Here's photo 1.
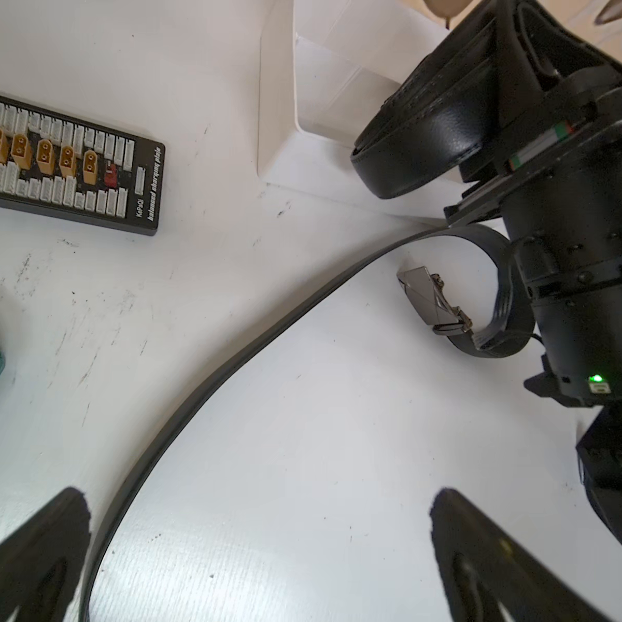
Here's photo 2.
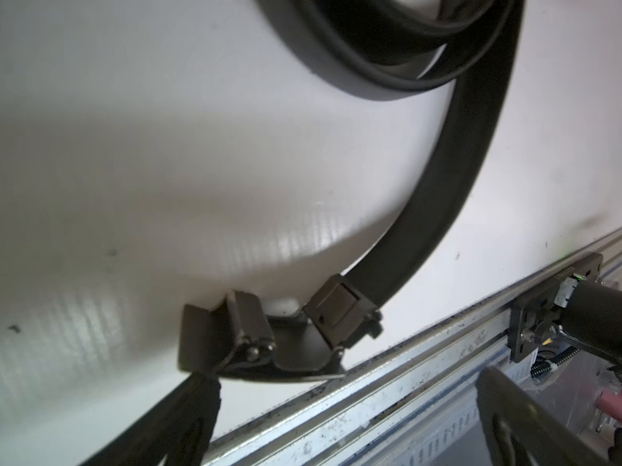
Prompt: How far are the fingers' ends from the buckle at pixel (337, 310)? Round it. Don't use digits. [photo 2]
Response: Four centimetres

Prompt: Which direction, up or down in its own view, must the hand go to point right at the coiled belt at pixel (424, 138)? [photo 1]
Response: Up

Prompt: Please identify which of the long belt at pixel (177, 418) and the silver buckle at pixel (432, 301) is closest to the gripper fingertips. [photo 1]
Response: The long belt

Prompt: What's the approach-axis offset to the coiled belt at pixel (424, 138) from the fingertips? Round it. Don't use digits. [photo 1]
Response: Sixteen centimetres

